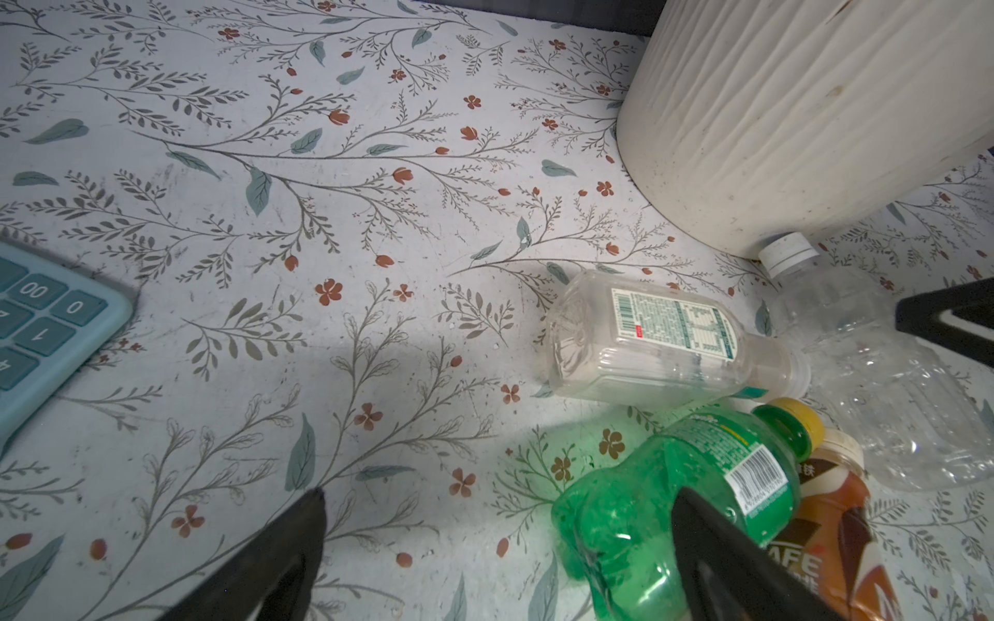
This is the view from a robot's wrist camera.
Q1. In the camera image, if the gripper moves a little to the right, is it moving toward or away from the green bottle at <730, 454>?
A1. toward

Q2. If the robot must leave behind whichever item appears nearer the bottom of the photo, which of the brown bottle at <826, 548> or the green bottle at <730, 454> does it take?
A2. the green bottle

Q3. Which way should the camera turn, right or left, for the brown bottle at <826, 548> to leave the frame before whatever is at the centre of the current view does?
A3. left

